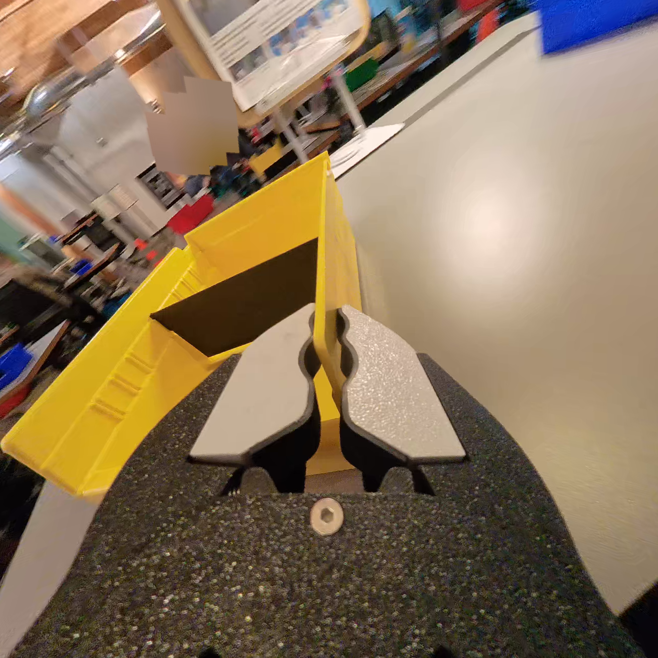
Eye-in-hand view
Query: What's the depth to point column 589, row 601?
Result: 4.3 centimeters.
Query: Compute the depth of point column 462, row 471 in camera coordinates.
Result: 6.1 centimeters.
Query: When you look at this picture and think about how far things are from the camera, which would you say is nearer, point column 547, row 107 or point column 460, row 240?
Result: Point column 460, row 240.
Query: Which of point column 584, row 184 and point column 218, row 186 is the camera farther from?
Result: Point column 218, row 186.
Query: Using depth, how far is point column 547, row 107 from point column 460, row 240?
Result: 25.2 centimeters.
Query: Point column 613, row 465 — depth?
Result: 12.0 centimeters.
